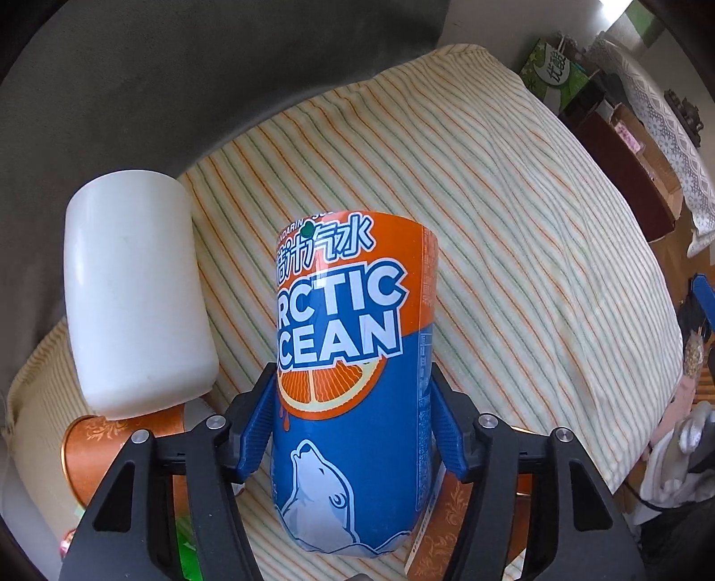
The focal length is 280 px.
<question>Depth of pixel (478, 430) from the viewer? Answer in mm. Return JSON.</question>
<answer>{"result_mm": 71}</answer>
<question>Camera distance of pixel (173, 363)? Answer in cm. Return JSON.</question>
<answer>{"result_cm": 8.1}</answer>
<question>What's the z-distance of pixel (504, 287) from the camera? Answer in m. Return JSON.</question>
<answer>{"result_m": 0.138}</answer>
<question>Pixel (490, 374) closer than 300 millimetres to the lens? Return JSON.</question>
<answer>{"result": true}</answer>
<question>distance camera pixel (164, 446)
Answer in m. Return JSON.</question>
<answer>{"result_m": 0.063}</answer>
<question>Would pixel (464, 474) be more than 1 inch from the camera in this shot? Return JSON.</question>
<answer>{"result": true}</answer>
